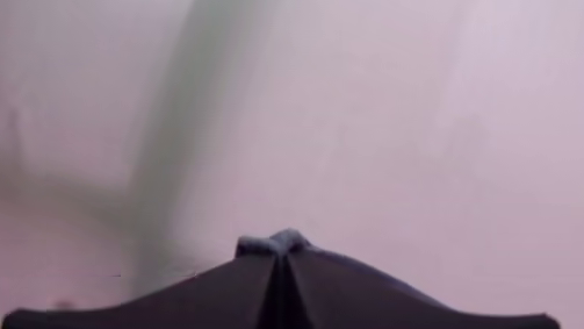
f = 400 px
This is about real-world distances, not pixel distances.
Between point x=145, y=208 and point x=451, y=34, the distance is 59.1 cm.
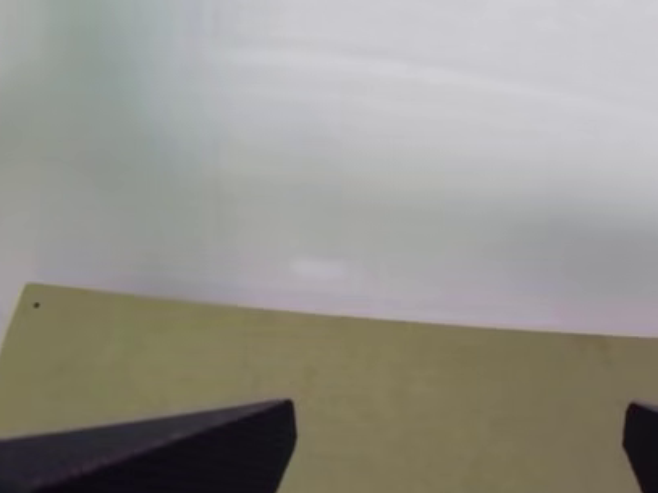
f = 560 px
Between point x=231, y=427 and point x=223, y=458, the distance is 0.5 cm.
